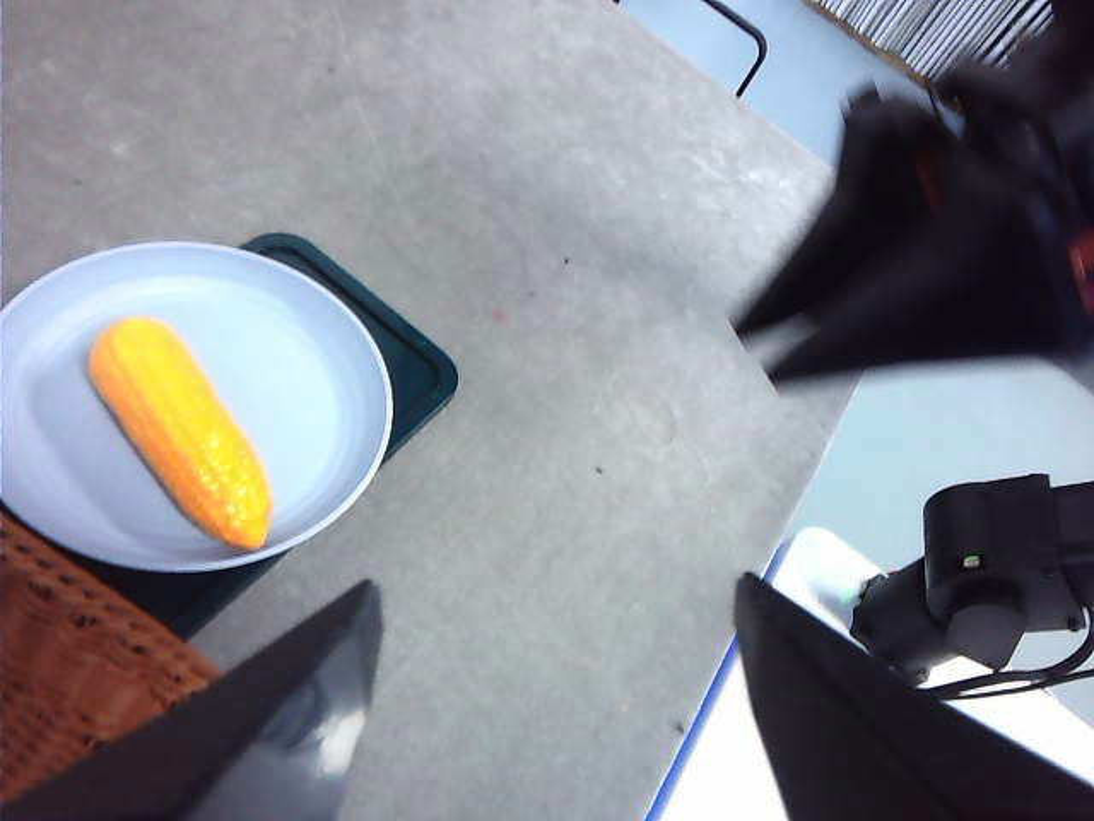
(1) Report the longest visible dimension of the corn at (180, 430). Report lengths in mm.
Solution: 144 mm.
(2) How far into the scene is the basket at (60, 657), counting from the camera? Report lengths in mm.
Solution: 312 mm.
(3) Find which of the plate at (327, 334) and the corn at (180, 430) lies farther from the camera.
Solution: The plate.
